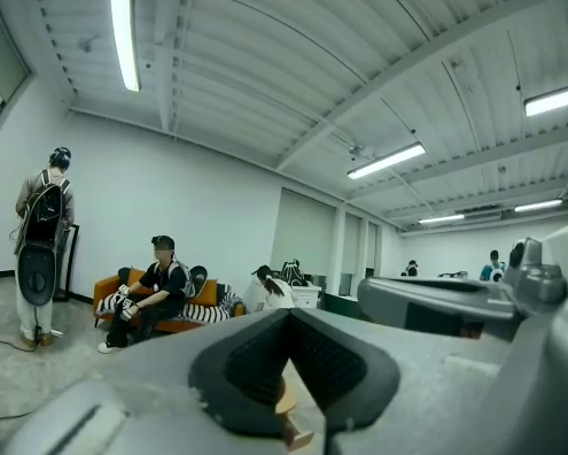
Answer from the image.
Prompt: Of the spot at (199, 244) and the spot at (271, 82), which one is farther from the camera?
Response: spot at (199, 244)

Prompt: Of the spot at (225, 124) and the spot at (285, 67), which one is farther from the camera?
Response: spot at (225, 124)

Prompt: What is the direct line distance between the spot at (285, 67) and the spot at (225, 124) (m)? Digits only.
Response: 1.23

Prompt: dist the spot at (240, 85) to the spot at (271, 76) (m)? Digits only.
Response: 0.37

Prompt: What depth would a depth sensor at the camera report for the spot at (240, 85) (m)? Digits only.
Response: 1.52

